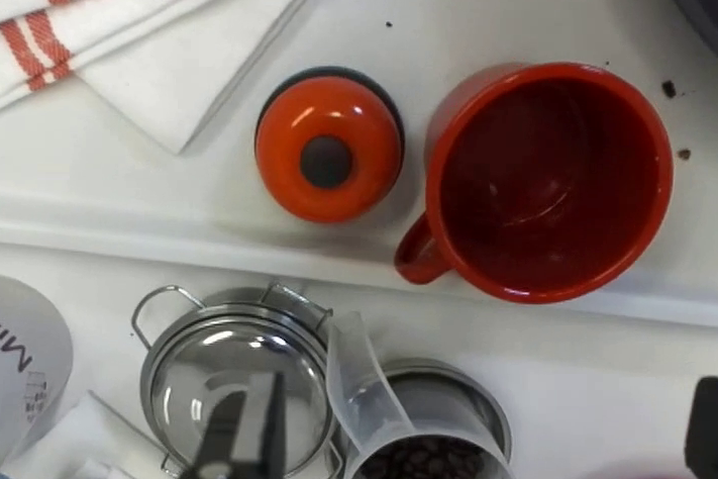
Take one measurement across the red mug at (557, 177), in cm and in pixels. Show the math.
Real size ~ 9.1 cm
Endpoints: (460, 275), (640, 95)
Size in pixels = sqrt((640 - 460)**2 + (275 - 95)**2) = 255 px
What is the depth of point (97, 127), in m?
0.357
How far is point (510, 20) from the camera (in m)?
0.332
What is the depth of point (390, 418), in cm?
32.7
